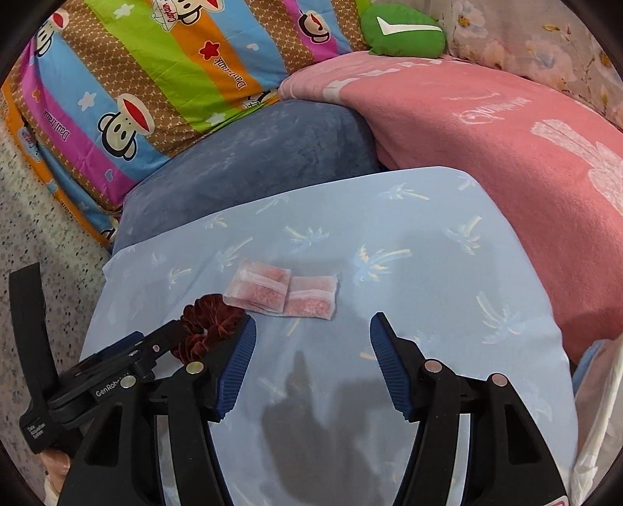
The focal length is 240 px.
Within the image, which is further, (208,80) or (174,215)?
(208,80)

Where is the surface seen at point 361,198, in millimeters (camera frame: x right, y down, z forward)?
(55, -73, 268)

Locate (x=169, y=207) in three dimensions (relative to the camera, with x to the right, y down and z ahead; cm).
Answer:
(-30.8, -11.7, 44.3)

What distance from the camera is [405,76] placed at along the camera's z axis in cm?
42.1

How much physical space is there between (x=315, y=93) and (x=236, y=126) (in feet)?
0.915

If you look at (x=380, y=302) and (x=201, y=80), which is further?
(x=201, y=80)

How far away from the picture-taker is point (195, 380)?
2.67 inches

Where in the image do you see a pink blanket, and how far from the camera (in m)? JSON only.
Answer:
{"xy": [487, 129], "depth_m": 0.229}

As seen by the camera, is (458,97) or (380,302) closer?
(380,302)

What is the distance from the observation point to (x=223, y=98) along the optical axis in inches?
24.43

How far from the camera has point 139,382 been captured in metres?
0.061

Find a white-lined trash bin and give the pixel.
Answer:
(600, 409)

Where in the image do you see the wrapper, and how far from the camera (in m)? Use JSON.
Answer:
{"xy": [282, 292], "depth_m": 0.202}

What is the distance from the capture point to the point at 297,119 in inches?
20.89

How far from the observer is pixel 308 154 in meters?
0.512

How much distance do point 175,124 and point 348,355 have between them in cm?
81.6

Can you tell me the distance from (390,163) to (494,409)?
0.564m

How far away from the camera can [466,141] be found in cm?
26.1

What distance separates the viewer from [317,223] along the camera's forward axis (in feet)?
0.856

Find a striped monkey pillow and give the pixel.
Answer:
(136, 70)

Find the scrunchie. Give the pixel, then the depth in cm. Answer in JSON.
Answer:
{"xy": [210, 323], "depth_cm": 19.9}

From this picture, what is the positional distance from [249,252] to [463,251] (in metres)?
0.221
